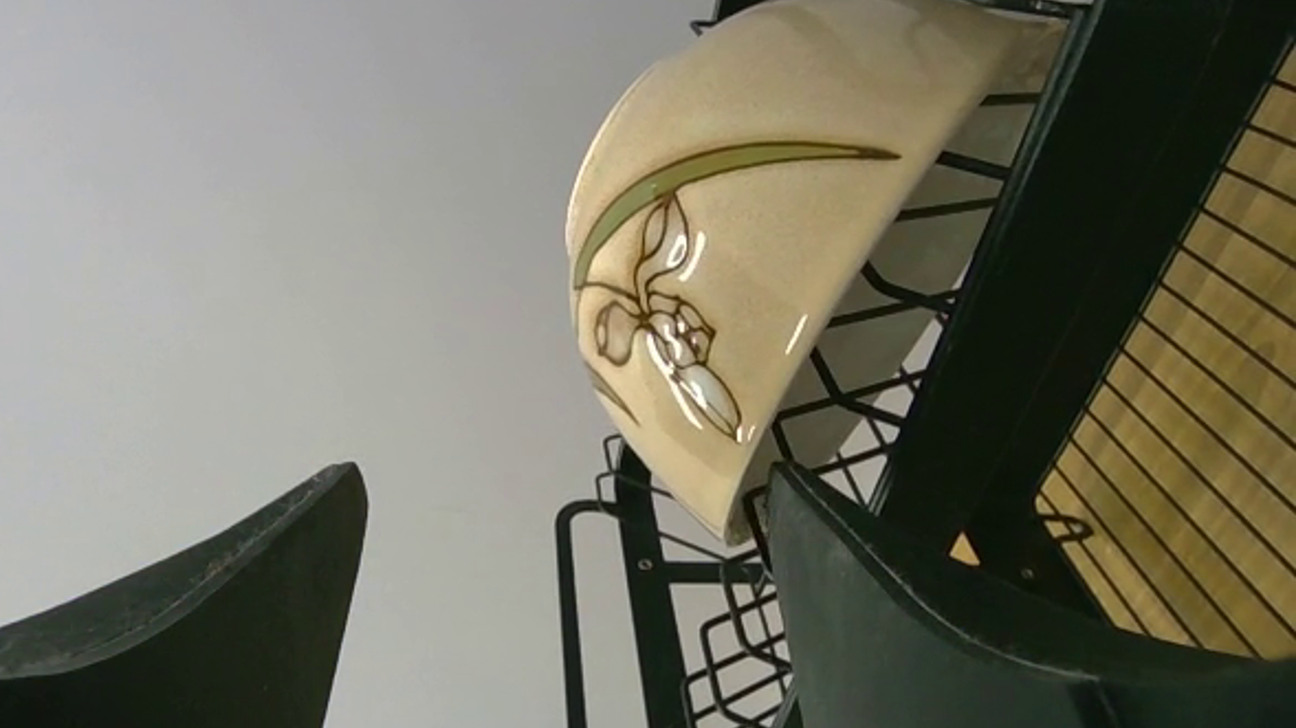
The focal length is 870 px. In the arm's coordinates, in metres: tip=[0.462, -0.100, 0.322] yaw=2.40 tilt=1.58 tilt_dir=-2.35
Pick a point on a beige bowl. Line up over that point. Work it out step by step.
Beige bowl: pixel (747, 174)
Spot straight below the gripper: (695, 497)
Error right in the image ≈ 0.051 m
Error up in the image ≈ 0.023 m
Image right, in the arm's axes = (cos(yaw), sin(yaw)) = (cos(2.40), sin(2.40)) = (-0.737, 0.675)
Image up, in the arm's axes = (-sin(yaw), cos(yaw)) = (-0.675, -0.737)
Move = error right × image right + error up × image up = 0.051 × (-0.737, 0.675) + 0.023 × (-0.675, -0.737) = (-0.053, 0.017) m
Target = tip + move = (0.462, -0.100) + (-0.053, 0.017) = (0.409, -0.083) m
Distance to move = √((-0.053)² + 0.017²) = 0.056 m
Lined up before the move (within 0.02 m)? 0.056 ≥ 0.02, so no
